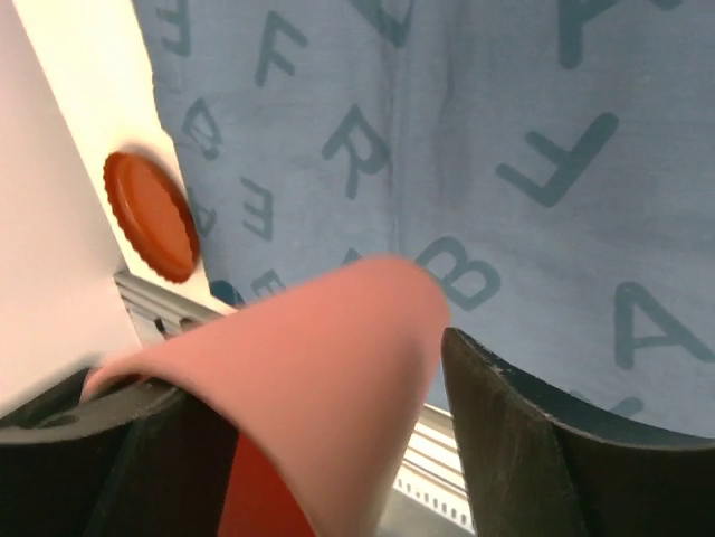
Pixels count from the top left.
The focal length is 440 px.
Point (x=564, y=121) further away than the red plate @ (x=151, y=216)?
no
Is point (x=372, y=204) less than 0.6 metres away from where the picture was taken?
yes
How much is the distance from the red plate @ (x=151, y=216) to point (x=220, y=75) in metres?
0.270 metres
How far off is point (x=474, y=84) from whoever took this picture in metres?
0.235 metres
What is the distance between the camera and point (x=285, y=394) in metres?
0.100 metres
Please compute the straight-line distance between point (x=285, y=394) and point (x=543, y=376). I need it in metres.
0.254 metres
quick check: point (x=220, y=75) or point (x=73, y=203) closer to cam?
point (x=220, y=75)
